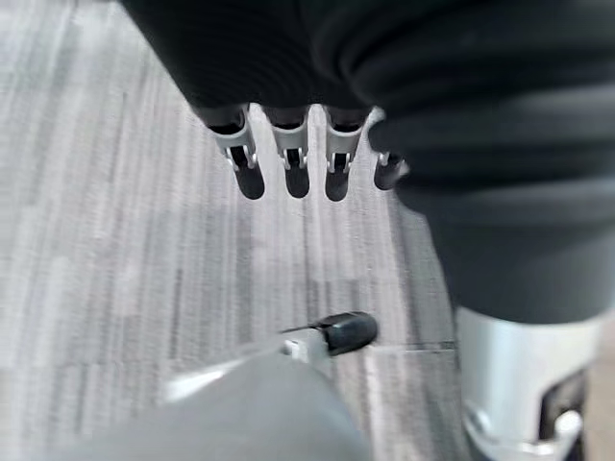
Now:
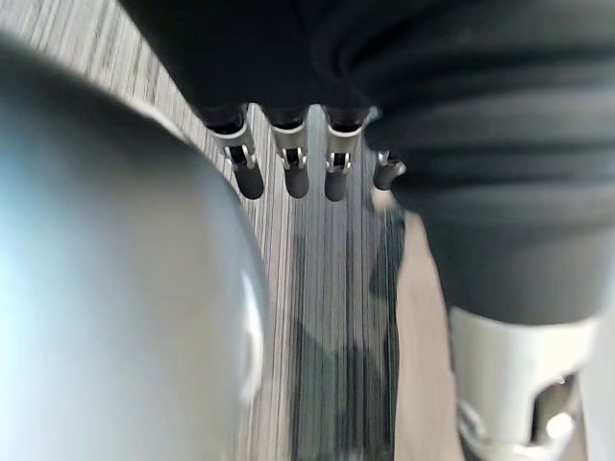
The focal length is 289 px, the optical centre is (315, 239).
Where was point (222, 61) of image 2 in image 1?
on the gripper
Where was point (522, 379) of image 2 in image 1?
on the gripper
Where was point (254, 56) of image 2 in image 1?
on the gripper
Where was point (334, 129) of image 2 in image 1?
on the gripper
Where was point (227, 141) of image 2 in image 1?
on the gripper
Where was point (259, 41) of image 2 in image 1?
on the gripper
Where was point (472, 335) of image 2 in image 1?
on the gripper
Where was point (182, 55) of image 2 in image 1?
on the gripper
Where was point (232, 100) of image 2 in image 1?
on the gripper
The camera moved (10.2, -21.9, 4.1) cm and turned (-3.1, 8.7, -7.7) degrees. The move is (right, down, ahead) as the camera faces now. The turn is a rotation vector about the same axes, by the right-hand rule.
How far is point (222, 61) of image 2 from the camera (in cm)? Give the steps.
In image 1: it moves with the camera, so can't triangulate
Estimated depth ≈ 7.5 cm
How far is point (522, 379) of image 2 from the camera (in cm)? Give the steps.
In image 1: it moves with the camera, so can't triangulate
Estimated depth ≈ 6.4 cm
